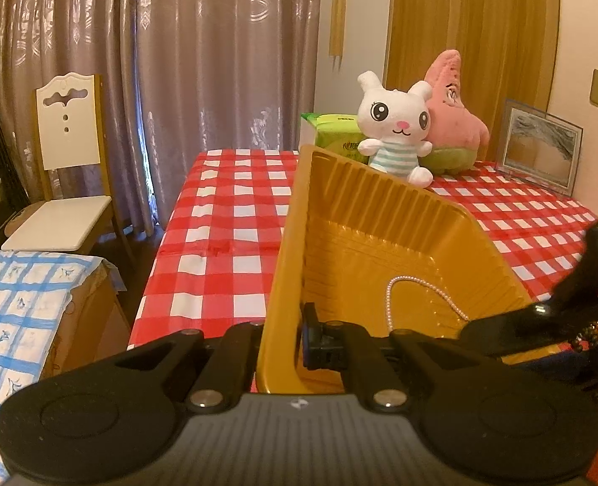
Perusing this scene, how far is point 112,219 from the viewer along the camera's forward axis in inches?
46.73

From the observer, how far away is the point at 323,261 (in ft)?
0.887

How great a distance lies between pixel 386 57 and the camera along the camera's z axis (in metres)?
0.524

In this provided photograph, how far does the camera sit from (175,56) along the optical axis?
1132 mm

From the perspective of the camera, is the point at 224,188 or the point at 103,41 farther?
the point at 103,41

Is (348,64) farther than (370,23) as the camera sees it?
Yes

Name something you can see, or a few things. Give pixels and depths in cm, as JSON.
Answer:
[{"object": "gold plastic tray", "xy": [391, 234], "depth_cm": 33.5}, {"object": "green tissue pack", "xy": [336, 129], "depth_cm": 48.1}, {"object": "white plush rabbit", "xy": [395, 129], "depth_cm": 43.5}, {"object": "pink plush star", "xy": [454, 108], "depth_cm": 48.6}, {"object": "chair", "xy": [68, 163], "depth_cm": 103.2}]

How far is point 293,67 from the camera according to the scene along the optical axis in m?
1.240

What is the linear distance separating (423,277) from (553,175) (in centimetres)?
55.1

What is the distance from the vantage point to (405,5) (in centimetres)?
44.8

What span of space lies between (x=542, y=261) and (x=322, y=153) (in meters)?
0.342

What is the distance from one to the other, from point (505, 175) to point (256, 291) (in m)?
0.621

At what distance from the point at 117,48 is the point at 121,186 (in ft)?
2.277

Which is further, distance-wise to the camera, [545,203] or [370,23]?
[370,23]

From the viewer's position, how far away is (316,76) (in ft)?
4.013

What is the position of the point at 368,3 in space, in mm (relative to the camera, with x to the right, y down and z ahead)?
(163, -553, 555)

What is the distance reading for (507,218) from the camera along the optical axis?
17.24 inches

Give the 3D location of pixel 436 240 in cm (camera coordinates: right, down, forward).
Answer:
(15.8, -0.2, 33.7)
